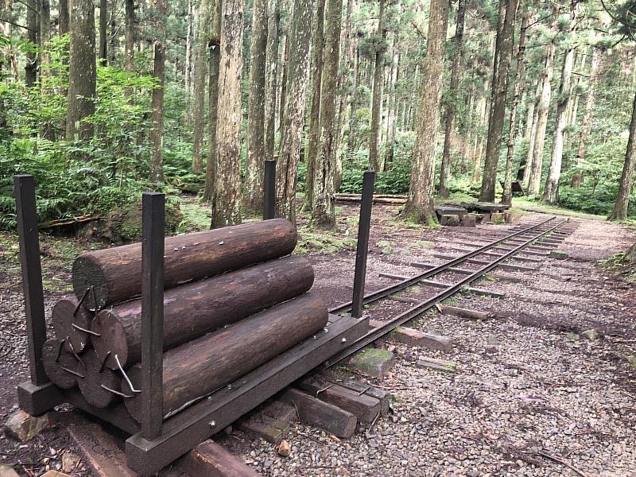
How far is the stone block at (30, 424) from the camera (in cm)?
299.8
